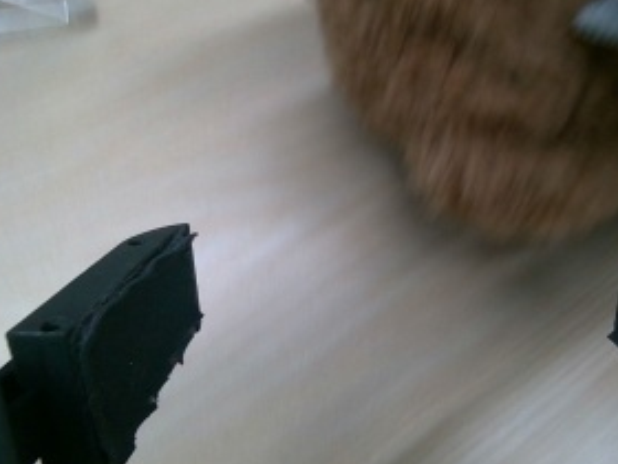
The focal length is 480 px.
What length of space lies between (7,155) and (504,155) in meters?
0.176

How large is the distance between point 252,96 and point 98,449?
0.158 meters

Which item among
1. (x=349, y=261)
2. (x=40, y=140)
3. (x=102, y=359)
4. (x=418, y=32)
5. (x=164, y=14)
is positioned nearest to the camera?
(x=102, y=359)

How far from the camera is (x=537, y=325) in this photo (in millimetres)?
146

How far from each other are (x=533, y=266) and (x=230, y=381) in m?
0.105

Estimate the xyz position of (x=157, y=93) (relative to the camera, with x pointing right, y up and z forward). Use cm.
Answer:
(-6.1, 5.7, 20.3)

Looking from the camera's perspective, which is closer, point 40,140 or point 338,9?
point 338,9

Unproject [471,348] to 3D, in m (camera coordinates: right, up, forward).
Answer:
(0.050, -0.036, 0.144)

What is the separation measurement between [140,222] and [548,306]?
140mm

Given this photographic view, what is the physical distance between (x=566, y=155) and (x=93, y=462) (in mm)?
123

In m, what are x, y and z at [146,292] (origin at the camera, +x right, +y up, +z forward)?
(-0.024, -0.009, 0.076)

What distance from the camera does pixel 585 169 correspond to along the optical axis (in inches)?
4.86

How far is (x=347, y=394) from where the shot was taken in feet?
0.460

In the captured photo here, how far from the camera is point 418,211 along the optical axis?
0.169m

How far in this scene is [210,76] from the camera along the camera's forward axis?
0.207 meters

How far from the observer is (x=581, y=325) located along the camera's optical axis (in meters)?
0.145

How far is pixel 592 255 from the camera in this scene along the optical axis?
15.7 cm

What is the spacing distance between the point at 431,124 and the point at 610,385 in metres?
0.095

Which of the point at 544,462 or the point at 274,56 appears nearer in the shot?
the point at 544,462

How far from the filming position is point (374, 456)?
0.431 ft

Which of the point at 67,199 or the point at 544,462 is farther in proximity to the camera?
the point at 67,199

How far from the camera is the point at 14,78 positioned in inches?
8.24

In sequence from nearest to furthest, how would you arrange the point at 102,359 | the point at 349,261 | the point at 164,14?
the point at 102,359
the point at 349,261
the point at 164,14
